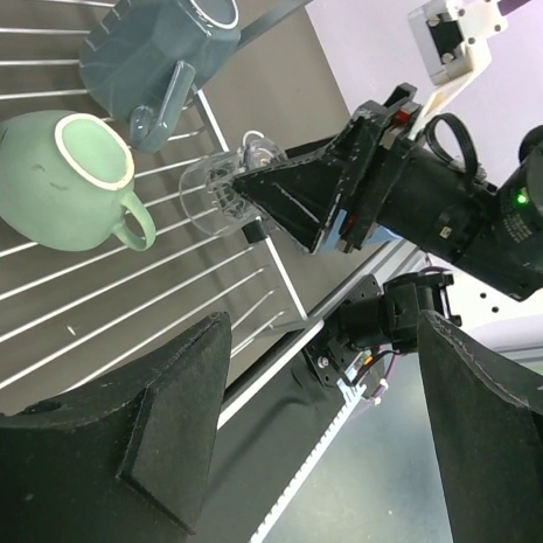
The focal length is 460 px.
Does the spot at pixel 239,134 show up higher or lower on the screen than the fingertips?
Higher.
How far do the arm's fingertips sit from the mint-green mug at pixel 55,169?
0.199 m.
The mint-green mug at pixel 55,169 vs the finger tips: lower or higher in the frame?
Higher.
